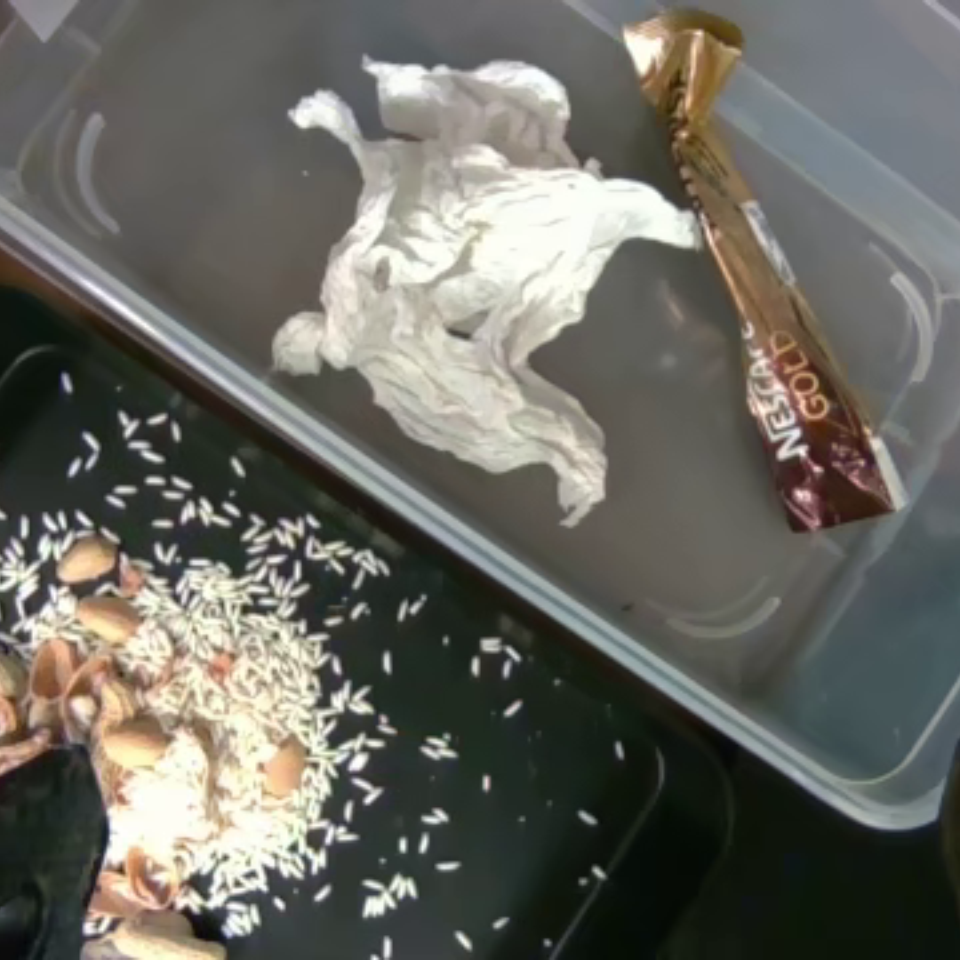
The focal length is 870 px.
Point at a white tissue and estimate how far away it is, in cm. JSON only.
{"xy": [489, 228], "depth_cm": 24.3}
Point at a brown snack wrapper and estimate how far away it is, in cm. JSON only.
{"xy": [833, 470], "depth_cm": 27.1}
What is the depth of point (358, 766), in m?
0.275
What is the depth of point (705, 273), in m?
0.295
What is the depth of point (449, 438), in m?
0.269
